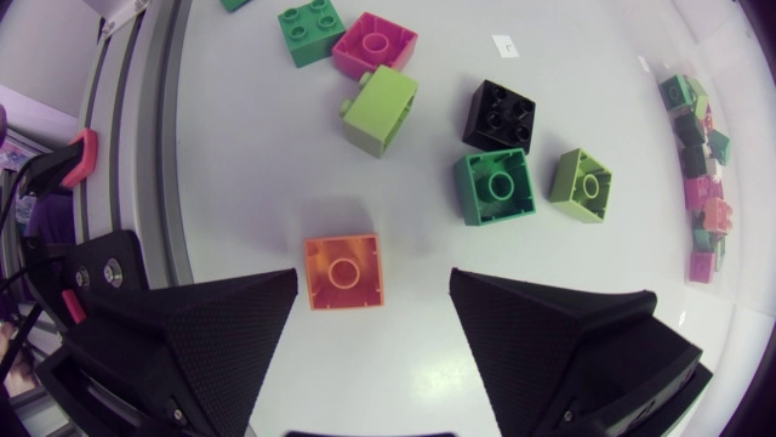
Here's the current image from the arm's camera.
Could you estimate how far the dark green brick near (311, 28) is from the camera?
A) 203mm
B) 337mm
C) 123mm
C)
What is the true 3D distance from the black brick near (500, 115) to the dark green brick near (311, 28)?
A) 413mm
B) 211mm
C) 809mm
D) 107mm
D)
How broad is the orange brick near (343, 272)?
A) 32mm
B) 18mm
A)
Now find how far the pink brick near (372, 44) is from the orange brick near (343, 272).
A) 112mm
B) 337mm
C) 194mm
A)
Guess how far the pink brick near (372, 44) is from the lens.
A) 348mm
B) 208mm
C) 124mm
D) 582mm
C)
